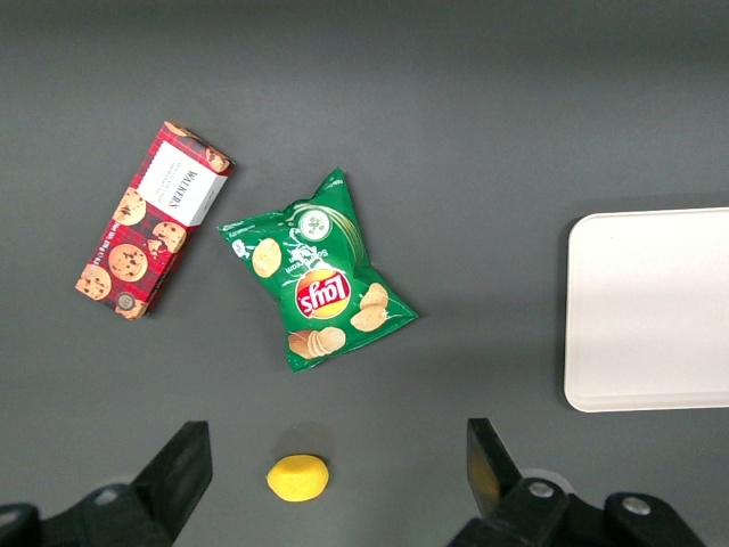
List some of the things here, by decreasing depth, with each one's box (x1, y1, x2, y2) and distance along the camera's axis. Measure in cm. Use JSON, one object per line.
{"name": "white tray", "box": [564, 207, 729, 413], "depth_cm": 55.8}
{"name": "yellow lemon", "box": [267, 455, 329, 501], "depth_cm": 55.8}
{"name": "green chip bag", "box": [218, 169, 418, 372], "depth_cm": 49.5}
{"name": "red cookie box", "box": [75, 121, 235, 320], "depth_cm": 48.4}

